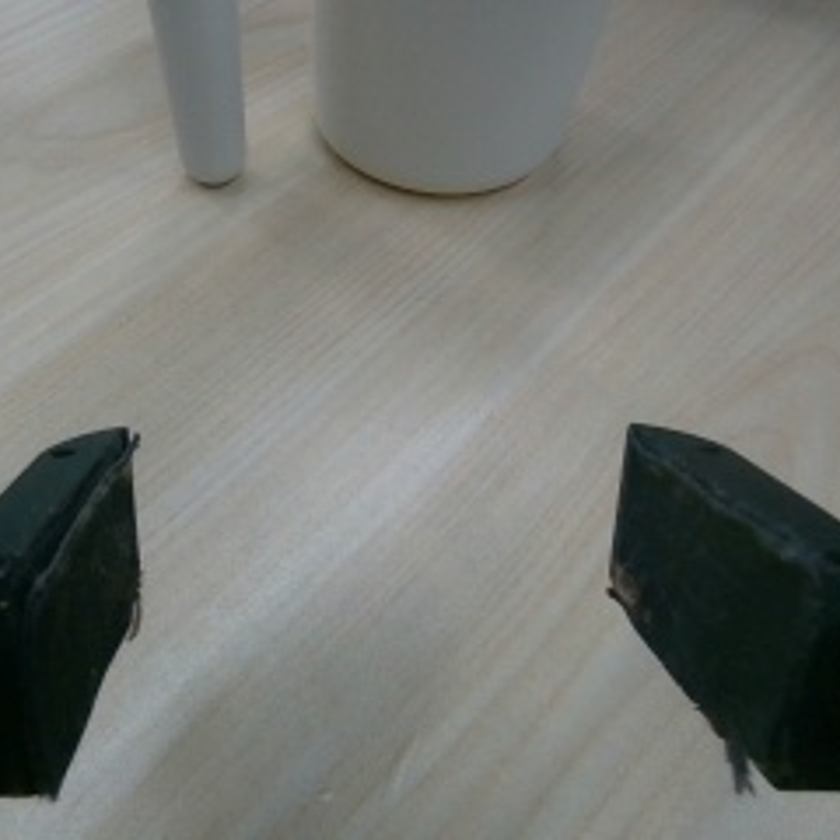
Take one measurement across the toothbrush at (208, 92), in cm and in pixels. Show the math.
True size ~ 1.7 cm
Opposite edges: (170, 95), (243, 91)
Apparent size = sqrt((243 - 170)**2 + (95 - 91)**2) = 73 px
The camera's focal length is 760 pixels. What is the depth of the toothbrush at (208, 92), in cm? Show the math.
Depth = focal length * true size / apparent size = 760 * 1.7 / 73 = 17.7 cm
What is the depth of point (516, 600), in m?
0.139
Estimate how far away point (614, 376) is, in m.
0.169
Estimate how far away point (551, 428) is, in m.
0.161
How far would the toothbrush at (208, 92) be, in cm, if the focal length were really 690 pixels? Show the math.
Depth = focal length * true size / apparent size = 690 * 1.7 / 73 = 16.1 cm
